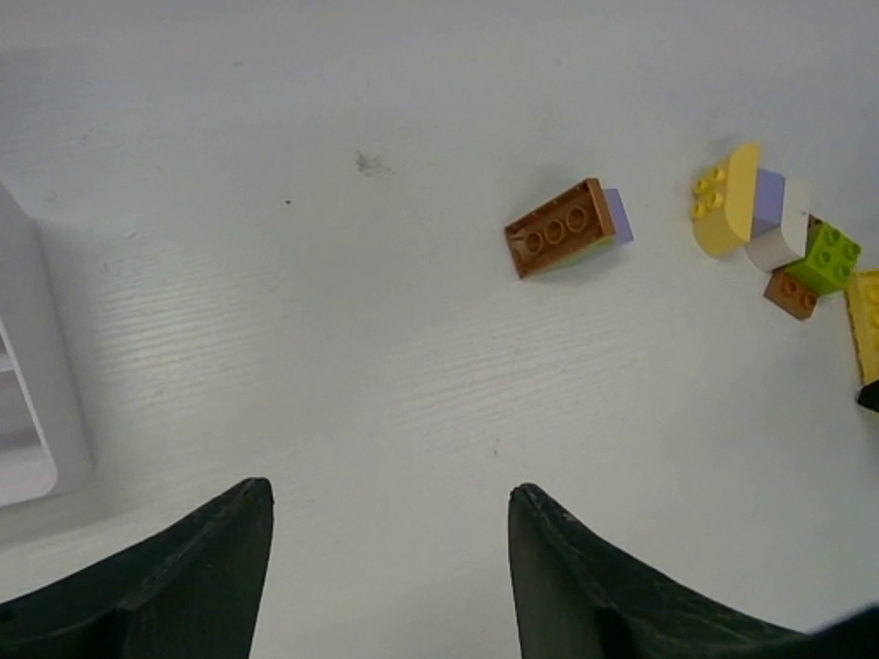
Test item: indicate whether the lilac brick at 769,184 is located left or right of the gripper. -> Right.
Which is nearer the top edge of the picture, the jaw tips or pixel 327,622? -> The jaw tips.
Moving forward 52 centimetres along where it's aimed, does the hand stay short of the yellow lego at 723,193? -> No.
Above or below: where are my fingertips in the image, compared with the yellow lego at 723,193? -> Below.
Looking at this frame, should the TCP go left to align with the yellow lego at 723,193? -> No.
